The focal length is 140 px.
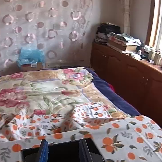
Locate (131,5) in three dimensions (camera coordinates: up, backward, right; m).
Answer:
(1.216, -1.815, 0.815)

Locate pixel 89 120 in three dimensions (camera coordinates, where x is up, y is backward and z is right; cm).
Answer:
(-19.8, -67.8, 4.4)

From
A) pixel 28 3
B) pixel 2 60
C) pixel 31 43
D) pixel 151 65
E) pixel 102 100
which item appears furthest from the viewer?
pixel 31 43

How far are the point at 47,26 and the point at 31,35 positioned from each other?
261 millimetres

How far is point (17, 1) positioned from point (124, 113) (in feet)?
5.86

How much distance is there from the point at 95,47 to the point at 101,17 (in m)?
0.54

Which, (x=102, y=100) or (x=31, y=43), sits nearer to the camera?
(x=102, y=100)

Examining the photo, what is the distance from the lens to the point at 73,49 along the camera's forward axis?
82.10 inches

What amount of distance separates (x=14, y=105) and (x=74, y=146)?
72.2 centimetres

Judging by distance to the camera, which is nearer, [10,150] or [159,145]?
[10,150]

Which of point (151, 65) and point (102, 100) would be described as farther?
point (151, 65)

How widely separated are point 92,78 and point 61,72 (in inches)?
12.17

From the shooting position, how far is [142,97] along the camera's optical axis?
1429 mm

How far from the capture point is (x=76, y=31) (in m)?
1.99

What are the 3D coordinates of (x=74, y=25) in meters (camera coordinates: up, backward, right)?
(0.833, -1.939, -0.071)

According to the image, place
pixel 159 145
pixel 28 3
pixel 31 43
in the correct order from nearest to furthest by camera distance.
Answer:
1. pixel 159 145
2. pixel 28 3
3. pixel 31 43

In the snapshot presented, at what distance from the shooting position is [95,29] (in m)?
2.14

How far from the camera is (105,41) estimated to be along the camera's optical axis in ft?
6.59

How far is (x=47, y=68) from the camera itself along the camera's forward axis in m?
1.98

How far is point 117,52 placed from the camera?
1.74 meters

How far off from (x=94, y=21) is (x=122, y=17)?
0.44 m

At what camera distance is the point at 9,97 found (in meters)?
0.89

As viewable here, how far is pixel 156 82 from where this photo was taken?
1.26 meters
